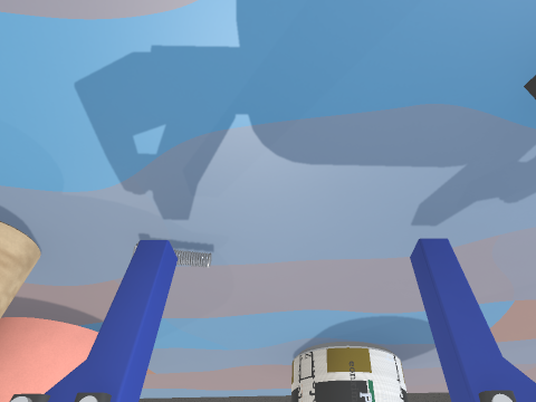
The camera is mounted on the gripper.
the point at column 302, row 6 forward distance from tips along the gripper's pointing direction (centimeters): 1.3
lateral gap from the fingertips to the point at column 35, row 278 (centimeters): left by 12.2
the point at column 35, row 278 forward distance from tips along the gripper's pointing direction (centimeters): 1.6
